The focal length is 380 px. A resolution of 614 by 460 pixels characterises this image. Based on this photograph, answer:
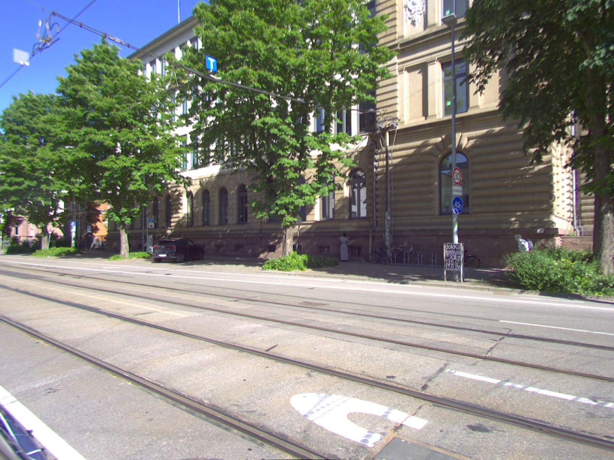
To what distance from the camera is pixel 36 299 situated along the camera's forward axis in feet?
32.4

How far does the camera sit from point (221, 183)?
29787 millimetres

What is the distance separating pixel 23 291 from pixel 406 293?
37.5ft

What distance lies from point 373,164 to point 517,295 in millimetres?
11949

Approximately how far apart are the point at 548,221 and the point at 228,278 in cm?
1337

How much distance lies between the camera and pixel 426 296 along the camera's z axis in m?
10.0

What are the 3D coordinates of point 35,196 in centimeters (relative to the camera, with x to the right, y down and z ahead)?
(-2472, -296, 3475)

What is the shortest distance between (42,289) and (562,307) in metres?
14.1

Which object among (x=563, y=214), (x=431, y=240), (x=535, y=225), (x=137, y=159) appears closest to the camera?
(x=535, y=225)

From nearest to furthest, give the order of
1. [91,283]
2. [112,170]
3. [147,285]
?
[147,285]
[91,283]
[112,170]

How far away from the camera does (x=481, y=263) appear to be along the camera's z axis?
1731cm

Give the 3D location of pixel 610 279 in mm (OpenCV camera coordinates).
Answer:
(7868, 1253, 9942)

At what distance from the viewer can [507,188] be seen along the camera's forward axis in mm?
16862

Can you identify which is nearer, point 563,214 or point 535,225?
point 535,225

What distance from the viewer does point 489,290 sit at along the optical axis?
1140 cm

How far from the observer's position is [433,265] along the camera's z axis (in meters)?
18.6

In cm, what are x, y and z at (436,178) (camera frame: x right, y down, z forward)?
(645, -251, 1902)

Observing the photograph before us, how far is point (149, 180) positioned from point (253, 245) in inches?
424

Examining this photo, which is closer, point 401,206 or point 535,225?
point 535,225

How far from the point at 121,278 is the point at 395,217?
1335 centimetres

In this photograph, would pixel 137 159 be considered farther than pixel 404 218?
Yes

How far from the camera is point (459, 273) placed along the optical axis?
1279cm

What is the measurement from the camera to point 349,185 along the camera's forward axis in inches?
903
